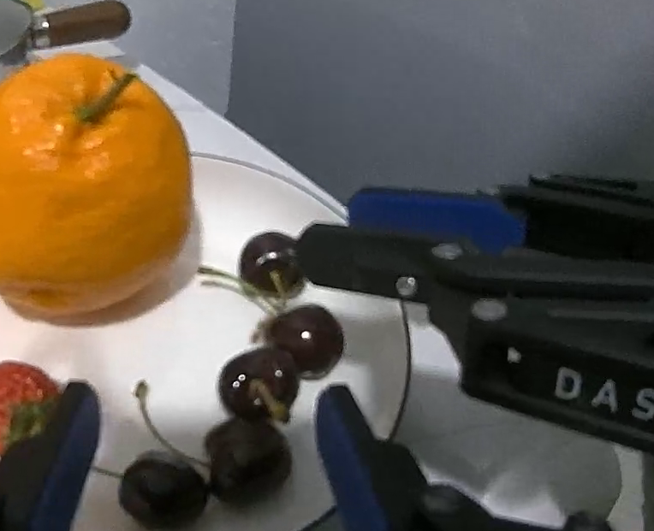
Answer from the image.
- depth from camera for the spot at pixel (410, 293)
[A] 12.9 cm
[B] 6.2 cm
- A
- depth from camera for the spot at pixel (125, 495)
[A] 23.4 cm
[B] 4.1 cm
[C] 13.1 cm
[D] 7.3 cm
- C
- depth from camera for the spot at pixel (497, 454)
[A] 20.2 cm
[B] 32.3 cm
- A
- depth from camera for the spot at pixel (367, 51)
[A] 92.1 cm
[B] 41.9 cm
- B
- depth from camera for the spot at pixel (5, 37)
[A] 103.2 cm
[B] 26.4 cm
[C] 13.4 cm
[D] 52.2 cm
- B
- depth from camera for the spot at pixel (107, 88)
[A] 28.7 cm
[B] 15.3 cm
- B
